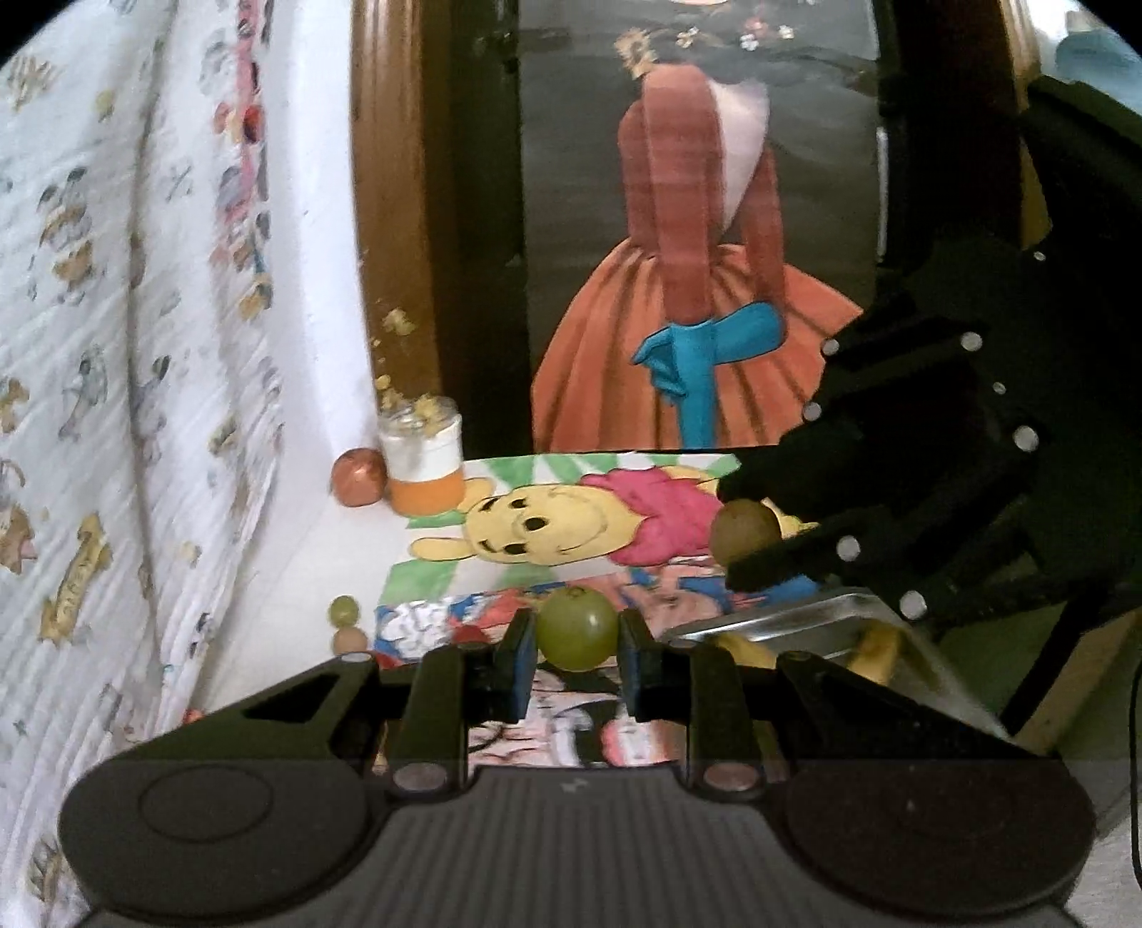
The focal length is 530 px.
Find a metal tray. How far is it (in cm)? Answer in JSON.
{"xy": [771, 625], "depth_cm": 36.1}
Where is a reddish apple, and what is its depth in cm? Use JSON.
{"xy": [358, 476], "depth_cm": 52.7}
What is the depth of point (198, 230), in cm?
26.4
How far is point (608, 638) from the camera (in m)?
0.15
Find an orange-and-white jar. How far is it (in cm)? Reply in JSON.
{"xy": [422, 457], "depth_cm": 49.2}
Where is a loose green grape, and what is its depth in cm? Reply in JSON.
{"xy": [342, 612], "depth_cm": 37.4}
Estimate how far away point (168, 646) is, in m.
0.24
